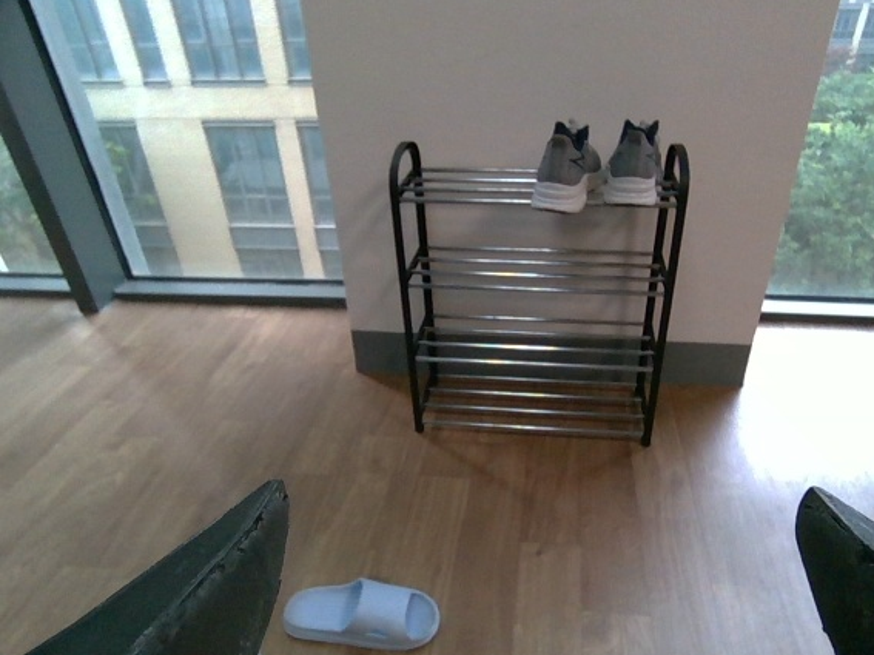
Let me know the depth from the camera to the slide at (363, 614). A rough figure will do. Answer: roughly 83 cm
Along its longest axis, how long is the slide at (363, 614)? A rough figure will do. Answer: roughly 22 cm
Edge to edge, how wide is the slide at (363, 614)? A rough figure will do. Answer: roughly 9 cm
